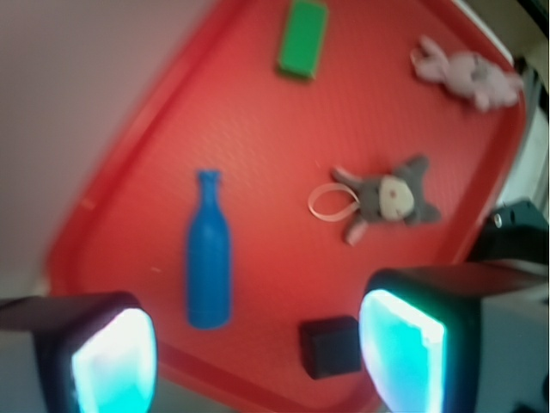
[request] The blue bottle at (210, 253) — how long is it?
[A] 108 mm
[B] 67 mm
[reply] [A] 108 mm
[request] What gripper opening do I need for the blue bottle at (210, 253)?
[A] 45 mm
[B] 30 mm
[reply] [B] 30 mm
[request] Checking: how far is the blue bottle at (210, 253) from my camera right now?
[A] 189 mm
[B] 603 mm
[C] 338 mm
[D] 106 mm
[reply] [A] 189 mm
